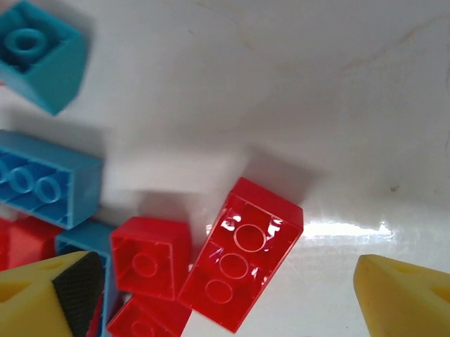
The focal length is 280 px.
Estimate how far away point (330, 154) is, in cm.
11.6
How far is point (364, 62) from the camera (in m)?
0.104
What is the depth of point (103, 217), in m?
0.156
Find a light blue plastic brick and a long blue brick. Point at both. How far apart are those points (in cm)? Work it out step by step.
Light blue plastic brick: at (43, 50), depth ≈ 11.7 cm
Long blue brick: at (89, 235), depth ≈ 14.3 cm
Gap across the image ≈ 8.6 cm
Depth gap = 14.3 - 11.7 = 2.6 cm
Total distance = √(gap across the image² + depth gap²) = √(8.6² + 2.6²) = 9.0 cm
